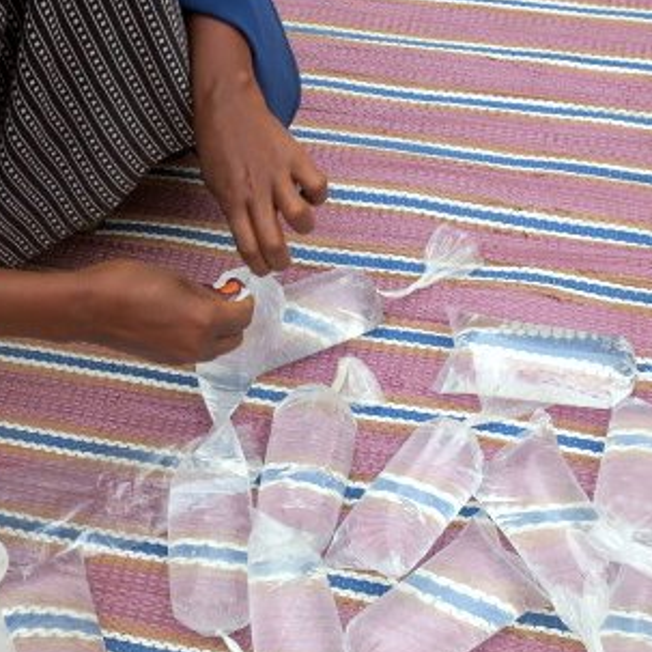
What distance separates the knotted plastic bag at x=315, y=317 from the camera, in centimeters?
131.6 cm.
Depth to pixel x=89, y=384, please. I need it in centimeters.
131.9 cm.
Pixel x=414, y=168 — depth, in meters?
1.410 m.
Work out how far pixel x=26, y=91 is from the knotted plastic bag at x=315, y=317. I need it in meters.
0.268 m.
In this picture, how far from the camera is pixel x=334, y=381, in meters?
1.291 m.
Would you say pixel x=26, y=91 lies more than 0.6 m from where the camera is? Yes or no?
Yes.
